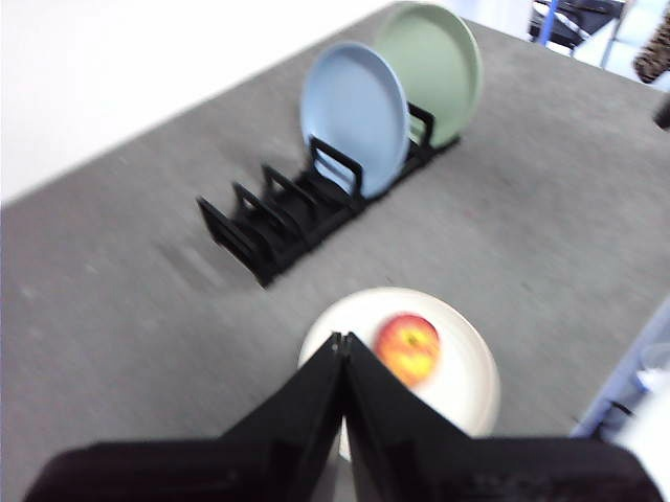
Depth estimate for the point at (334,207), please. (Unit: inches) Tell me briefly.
Maybe 26.2 inches.

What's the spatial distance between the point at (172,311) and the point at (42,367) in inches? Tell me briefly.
Close to 6.0 inches.

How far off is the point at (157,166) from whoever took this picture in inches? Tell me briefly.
I'd say 30.4 inches.

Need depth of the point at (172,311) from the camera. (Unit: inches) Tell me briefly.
23.3 inches or so.

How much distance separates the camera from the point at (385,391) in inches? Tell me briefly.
Maybe 3.7 inches.

